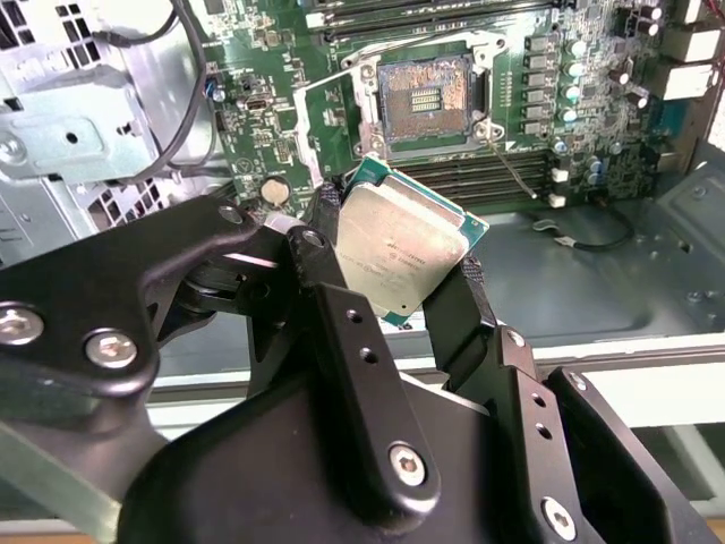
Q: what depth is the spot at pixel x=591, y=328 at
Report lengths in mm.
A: It's about 241 mm away.
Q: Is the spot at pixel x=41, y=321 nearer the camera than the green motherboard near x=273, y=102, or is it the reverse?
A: Pretty sure it's the spot at pixel x=41, y=321.
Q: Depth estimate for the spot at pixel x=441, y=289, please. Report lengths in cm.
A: The camera is 15.2 cm from the spot at pixel x=441, y=289.
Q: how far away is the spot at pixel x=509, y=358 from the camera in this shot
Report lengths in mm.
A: Roughly 110 mm from the viewpoint.
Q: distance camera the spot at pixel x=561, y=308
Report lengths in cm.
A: About 25.6 cm.
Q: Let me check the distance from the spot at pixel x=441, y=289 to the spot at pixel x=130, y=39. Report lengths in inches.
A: approx 10.5 in
